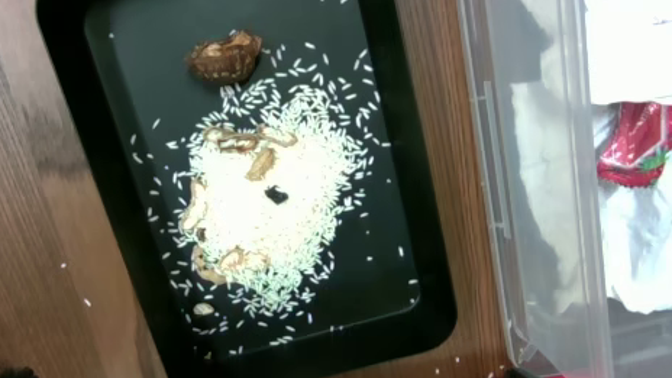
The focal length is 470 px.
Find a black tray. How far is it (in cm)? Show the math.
Pixel: (125, 16)
Endpoints: (100, 192), (419, 125)
Apparent size = sqrt((419 - 100)^2 + (192 - 125)^2) = 326 px
Actual size ≈ 19.6 cm
Depth = focal length * actual size / apparent size = 470 * 19.6 / 326 = 28.3 cm
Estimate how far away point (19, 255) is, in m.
0.321
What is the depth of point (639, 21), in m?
0.254
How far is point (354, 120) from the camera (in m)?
0.299
